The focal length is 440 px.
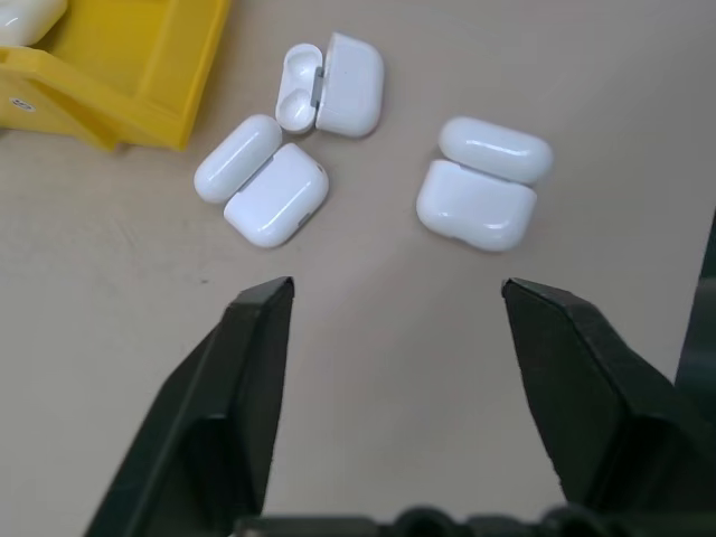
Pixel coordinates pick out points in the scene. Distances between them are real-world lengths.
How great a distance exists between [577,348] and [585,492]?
23mm

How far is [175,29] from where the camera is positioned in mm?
201

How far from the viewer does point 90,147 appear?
233 mm

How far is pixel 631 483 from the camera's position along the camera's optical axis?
0.209 feet

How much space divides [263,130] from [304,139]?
0.028 m

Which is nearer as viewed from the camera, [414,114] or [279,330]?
[279,330]

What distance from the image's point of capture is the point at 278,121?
0.219 metres

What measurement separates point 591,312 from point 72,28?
307 mm

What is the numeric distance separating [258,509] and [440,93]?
0.678 ft

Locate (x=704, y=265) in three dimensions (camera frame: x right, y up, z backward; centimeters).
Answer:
(15.0, 0.2, -18.5)

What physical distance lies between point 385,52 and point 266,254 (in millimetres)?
125

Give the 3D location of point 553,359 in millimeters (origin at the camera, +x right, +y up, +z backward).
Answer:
(35, -16, -78)

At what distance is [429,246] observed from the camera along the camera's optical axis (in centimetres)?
20.1

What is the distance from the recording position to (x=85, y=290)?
21.7 cm

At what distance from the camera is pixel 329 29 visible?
23.9cm

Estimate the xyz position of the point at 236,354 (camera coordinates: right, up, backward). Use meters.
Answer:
(-0.018, -0.013, -0.067)

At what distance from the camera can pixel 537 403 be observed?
0.274ft

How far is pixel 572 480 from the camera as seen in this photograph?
71 mm

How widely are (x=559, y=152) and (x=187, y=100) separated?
0.178m

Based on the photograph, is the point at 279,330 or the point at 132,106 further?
the point at 132,106
